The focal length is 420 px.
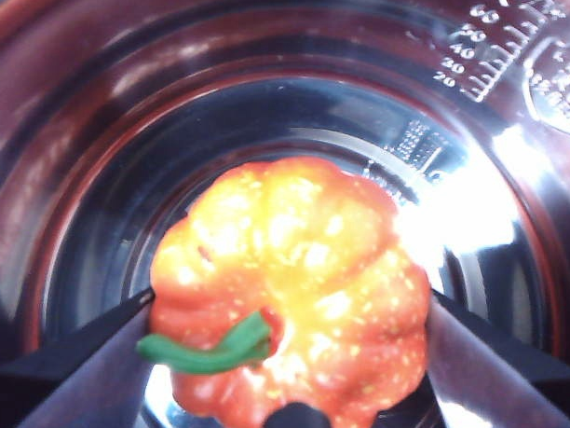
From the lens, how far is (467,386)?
0.351ft

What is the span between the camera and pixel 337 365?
0.099m

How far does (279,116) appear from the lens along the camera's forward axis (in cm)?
17.0

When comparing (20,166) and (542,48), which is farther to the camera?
(20,166)

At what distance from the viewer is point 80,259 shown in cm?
16.2

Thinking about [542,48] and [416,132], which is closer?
[542,48]

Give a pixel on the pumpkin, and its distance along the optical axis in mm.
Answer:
[289, 303], 105 mm

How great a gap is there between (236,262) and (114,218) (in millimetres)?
86

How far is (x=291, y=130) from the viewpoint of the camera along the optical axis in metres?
0.174

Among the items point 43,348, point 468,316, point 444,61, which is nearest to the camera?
point 43,348

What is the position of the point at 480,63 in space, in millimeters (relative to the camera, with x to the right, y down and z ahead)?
(58, -45, 125)

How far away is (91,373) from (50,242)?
77 mm

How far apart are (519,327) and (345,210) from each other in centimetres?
8.7

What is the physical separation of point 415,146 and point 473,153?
0.068 ft

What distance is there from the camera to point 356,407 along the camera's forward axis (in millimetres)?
103

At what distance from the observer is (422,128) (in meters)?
0.156

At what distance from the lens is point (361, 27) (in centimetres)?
13.4

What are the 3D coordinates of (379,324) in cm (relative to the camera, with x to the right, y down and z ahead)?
(2.3, 2.6, 10.1)
